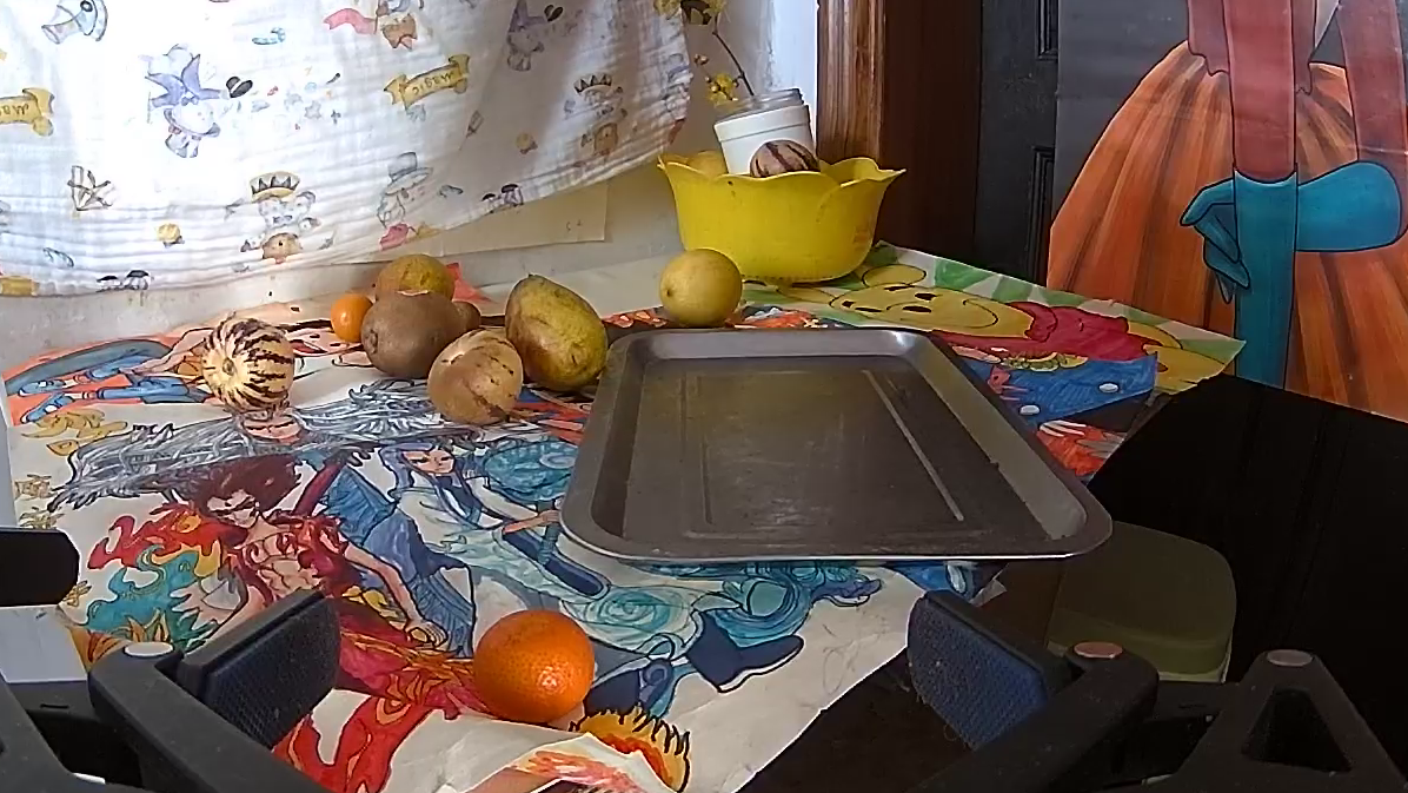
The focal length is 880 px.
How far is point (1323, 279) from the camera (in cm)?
67.8
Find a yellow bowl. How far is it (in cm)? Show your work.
Location: (805, 224)
Opposite edges: (679, 215), (876, 222)
Apparent span = sqrt((876 - 679)**2 + (222 - 215)**2) = 197 px
Real span ~ 16.7 cm
Distance from the camera = focal length * real span / apparent span = 880 * 16.7 / 197 = 74.6 cm
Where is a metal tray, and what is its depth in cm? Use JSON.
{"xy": [728, 443], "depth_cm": 40.9}
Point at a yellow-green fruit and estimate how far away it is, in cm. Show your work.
Location: (557, 336)
Opposite edges: (529, 277), (582, 386)
Apparent span = sqrt((582 - 529)**2 + (386 - 277)**2) = 121 px
Real span ~ 6.9 cm
Distance from the camera = focal length * real span / apparent span = 880 * 6.9 / 121 = 50.2 cm
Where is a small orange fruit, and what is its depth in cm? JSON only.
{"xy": [531, 672], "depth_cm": 22.1}
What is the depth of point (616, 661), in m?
0.251
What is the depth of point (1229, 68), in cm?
70.2
